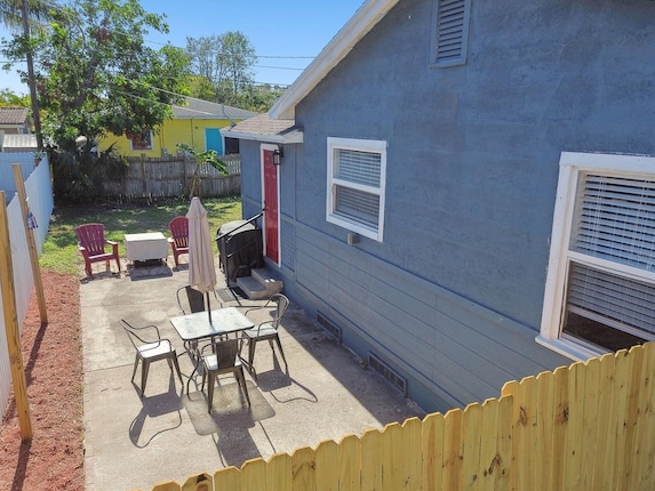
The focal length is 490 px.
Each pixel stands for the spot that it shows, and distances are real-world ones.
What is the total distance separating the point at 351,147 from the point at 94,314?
17.4 feet

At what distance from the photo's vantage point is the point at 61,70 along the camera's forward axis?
18.2 meters

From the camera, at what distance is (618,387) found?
291 centimetres

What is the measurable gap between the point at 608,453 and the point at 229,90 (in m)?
57.1

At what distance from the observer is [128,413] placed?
5.50m

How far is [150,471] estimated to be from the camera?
461 cm

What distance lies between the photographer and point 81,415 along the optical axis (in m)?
5.43

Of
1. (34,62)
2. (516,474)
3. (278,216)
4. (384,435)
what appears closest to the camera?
(384,435)

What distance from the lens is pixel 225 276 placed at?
1045cm

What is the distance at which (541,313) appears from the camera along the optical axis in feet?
13.6

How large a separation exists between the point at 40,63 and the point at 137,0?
4.41m

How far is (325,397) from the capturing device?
236 inches

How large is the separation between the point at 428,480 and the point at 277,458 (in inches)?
32.8

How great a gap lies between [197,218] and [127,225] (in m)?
11.0

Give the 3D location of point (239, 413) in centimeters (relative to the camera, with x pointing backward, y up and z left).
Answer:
(-559, -194, 101)

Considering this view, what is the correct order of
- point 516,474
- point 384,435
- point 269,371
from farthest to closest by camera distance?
point 269,371 > point 516,474 > point 384,435

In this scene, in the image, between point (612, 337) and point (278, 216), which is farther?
point (278, 216)

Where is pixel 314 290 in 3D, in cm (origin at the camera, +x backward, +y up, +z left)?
(-837, -77, 22)

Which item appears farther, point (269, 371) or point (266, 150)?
point (266, 150)

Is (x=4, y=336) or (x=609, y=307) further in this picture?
(x=4, y=336)

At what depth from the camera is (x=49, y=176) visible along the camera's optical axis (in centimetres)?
1713

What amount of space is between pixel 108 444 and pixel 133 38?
60.0 feet

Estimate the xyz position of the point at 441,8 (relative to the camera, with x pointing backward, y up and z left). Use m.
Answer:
(-4.95, 2.34, -1.12)
